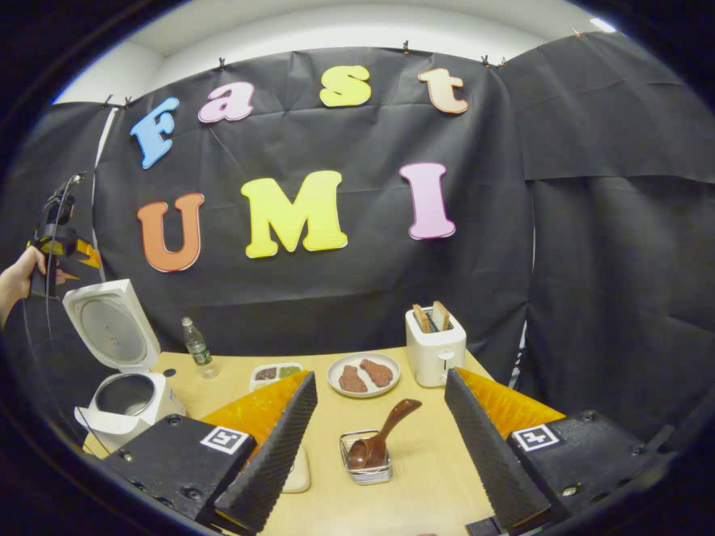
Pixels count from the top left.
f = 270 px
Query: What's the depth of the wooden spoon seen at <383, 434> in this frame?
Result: Approximately 0.327 metres.
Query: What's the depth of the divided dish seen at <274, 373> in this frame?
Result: Approximately 0.687 metres.
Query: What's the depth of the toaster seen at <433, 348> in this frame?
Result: Approximately 0.536 metres.
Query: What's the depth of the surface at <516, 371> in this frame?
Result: Approximately 0.969 metres.
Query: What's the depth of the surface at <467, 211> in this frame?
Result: Approximately 0.894 metres.
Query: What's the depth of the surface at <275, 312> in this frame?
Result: Approximately 0.880 metres.
